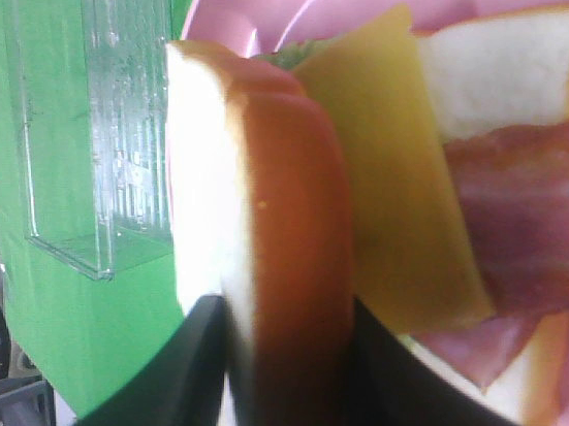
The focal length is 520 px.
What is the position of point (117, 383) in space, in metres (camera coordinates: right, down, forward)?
(-0.132, 0.134, 0.410)

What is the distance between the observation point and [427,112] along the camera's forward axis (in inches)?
5.32

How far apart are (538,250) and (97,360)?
39.8 cm

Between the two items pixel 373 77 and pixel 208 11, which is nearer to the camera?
pixel 373 77

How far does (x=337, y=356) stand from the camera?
0.309 feet

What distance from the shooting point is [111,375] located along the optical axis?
417 mm

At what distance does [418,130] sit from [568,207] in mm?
39

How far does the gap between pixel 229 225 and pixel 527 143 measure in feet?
0.24

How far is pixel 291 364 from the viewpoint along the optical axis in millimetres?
91

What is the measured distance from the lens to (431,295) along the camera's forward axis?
13.5cm

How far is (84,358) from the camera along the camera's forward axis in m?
0.46

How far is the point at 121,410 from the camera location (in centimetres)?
7.3

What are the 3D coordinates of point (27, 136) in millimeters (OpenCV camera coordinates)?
(-181, -54, 358)

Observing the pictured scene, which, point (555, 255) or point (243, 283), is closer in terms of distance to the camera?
point (243, 283)

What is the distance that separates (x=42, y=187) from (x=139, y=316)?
4.60 inches

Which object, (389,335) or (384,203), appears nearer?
(389,335)

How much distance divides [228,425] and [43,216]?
30.8 centimetres

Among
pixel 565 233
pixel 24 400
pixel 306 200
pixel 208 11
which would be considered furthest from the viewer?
pixel 24 400

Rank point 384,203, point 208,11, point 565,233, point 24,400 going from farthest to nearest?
point 24,400, point 208,11, point 384,203, point 565,233

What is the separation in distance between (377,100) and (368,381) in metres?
0.08

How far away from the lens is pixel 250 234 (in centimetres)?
8.7

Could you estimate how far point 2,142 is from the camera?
0.57 metres

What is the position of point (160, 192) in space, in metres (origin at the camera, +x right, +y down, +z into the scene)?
(-0.074, -0.012, 0.304)
